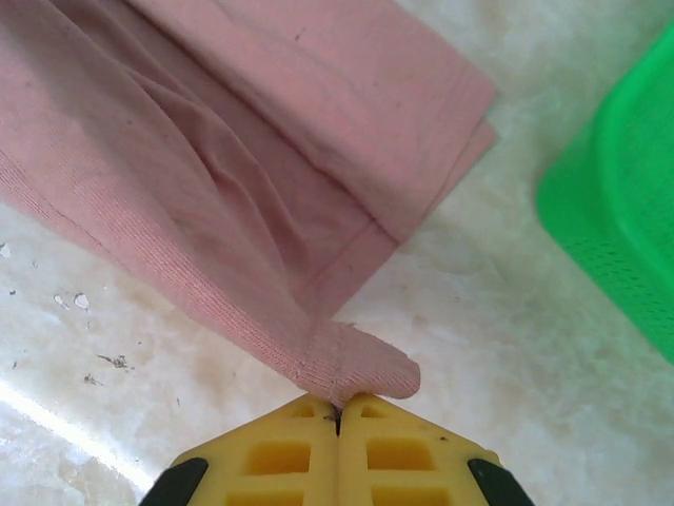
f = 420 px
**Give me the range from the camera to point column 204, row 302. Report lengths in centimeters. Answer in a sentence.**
Point column 204, row 302 is at a depth of 8 centimeters.

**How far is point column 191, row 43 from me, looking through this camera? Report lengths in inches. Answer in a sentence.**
From the lens, point column 191, row 43 is about 10 inches away.

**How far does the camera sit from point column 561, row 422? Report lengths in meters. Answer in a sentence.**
The camera sees point column 561, row 422 at a depth of 0.29 meters.

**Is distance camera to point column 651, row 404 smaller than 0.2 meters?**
No

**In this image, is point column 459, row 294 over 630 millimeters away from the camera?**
No

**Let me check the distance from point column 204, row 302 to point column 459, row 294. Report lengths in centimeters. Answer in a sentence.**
A string stretched from point column 204, row 302 to point column 459, row 294 would measure 23 centimeters.

